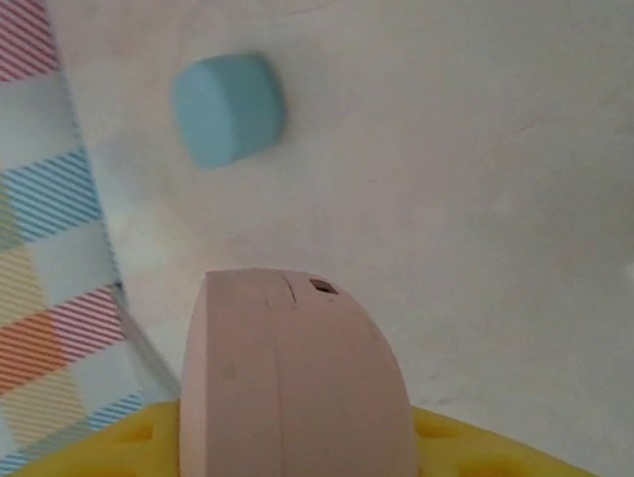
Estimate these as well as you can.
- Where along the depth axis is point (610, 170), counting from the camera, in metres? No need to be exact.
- Depth: 0.12 m.
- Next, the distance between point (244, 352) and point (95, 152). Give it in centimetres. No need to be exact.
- Estimated: 50 cm.
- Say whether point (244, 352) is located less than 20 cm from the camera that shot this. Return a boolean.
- True
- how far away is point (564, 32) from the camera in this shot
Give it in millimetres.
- I'd say 120 mm.
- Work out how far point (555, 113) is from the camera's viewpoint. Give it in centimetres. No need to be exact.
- 13 cm.
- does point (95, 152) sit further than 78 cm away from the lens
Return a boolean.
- False
